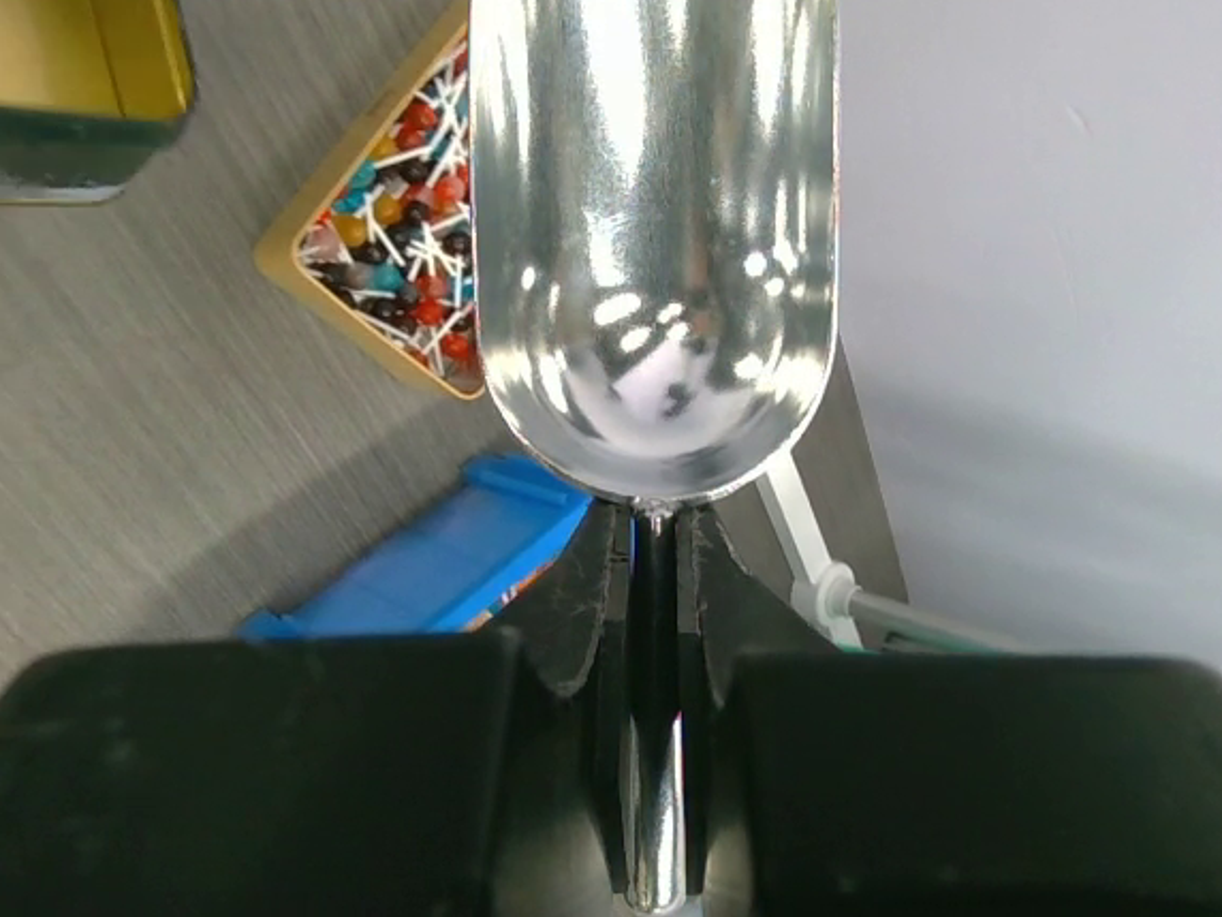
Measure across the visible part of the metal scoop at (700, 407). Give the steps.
True size ≈ 4.6 cm
Opposite edges: (498, 407), (815, 407)
Size in pixels = 815 − 498 = 317 px
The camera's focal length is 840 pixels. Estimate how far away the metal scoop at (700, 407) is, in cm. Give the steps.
Distance from the camera = focal length × true size / size in pixels = 840 × 4.6 / 317 = 12.2 cm
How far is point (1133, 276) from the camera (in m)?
0.52
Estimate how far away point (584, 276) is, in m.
0.12
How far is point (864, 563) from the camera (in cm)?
78.0
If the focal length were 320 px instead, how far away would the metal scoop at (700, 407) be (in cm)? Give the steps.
Distance from the camera = focal length × true size / size in pixels = 320 × 4.6 / 317 = 4.6 cm
